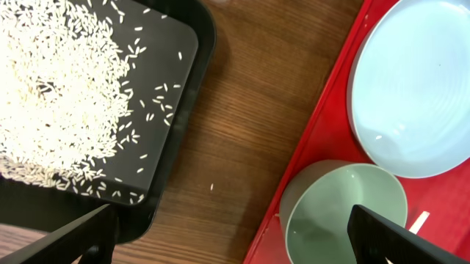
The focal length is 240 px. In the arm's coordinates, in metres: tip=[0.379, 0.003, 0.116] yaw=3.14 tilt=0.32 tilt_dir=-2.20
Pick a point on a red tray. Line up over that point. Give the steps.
Red tray: pixel (438, 194)
Where the gripper would land: (208, 142)
Gap right in the picture ≈ 0.273 m
Gap up in the picture ≈ -0.076 m
Picture right, in the arm's axes = (cos(yaw), sin(yaw)) = (cos(3.14), sin(3.14)) = (-1.000, 0.002)
Picture up, in the arm's axes = (-sin(yaw), cos(yaw)) = (-0.002, -1.000)
Move = gap right × picture right + gap up × picture up = 0.273 × (-1.000, 0.002) + (-0.076) × (-0.002, -1.000) = (-0.273, 0.077) m
New position = tip + move = (0.379, 0.003) + (-0.273, 0.077) = (0.106, 0.080) m
Distance to move = √((-0.273)² + 0.077²) = 0.284 m
Lined up to begin with (within 0.02 m)? 0.284 ≥ 0.02, so no
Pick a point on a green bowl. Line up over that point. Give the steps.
Green bowl: pixel (335, 184)
Where the gripper would land: (208, 142)
Gap right in the picture ≈ 0.130 m
Gap up in the picture ≈ -0.049 m
Picture right, in the arm's axes = (cos(yaw), sin(yaw)) = (cos(3.14), sin(3.14)) = (-1.000, 0.002)
Picture up, in the arm's axes = (-sin(yaw), cos(yaw)) = (-0.002, -1.000)
Move = gap right × picture right + gap up × picture up = 0.130 × (-1.000, 0.002) + (-0.049) × (-0.002, -1.000) = (-0.130, 0.049) m
New position = tip + move = (0.379, 0.003) + (-0.130, 0.049) = (0.249, 0.052) m
Distance to move = √((-0.130)² + 0.049²) = 0.139 m
Lined up to begin with (within 0.02 m)? 0.139 ≥ 0.02, so no
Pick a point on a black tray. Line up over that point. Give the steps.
Black tray: pixel (37, 208)
Where the gripper would land: (208, 142)
Gap right in the picture ≈ -0.132 m
Gap up in the picture ≈ -0.041 m
Picture right, in the arm's axes = (cos(yaw), sin(yaw)) = (cos(3.14), sin(3.14)) = (-1.000, 0.002)
Picture up, in the arm's axes = (-sin(yaw), cos(yaw)) = (-0.002, -1.000)
Move = gap right × picture right + gap up × picture up = -0.132 × (-1.000, 0.002) + (-0.041) × (-0.002, -1.000) = (0.132, 0.041) m
New position = tip + move = (0.379, 0.003) + (0.132, 0.041) = (0.511, 0.044) m
Distance to move = √(0.132² + 0.041²) = 0.138 m
Lined up to begin with (within 0.02 m)? 0.138 ≥ 0.02, so no
